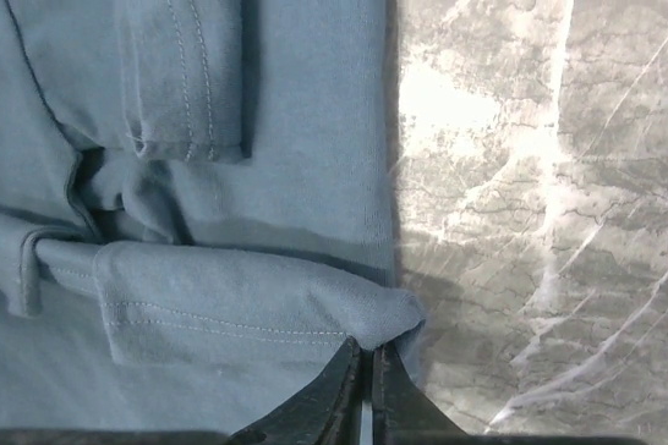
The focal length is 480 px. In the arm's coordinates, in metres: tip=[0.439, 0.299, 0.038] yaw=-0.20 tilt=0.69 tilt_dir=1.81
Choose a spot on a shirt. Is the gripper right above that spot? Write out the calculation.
Shirt: at (230, 305)
Where the gripper would land: (388, 332)
Gap right in the picture: about -0.047 m
Gap up in the picture: about 0.012 m
Picture right, in the arm's axes = (cos(yaw), sin(yaw)) = (cos(-0.20), sin(-0.20)) = (0.980, -0.199)
Picture up, in the arm's axes = (-sin(yaw), cos(yaw)) = (0.199, 0.980)
Move = gap right * picture right + gap up * picture up = -0.047 * (0.980, -0.199) + 0.012 * (0.199, 0.980) = (-0.044, 0.021) m
Target = tip + move = (0.439, 0.299) + (-0.044, 0.021) = (0.395, 0.320) m
Length of the move = sqrt((-0.044)^2 + 0.021^2) = 0.049 m
Lined up (within 0.02 m)? 0.049 >= 0.02, so no
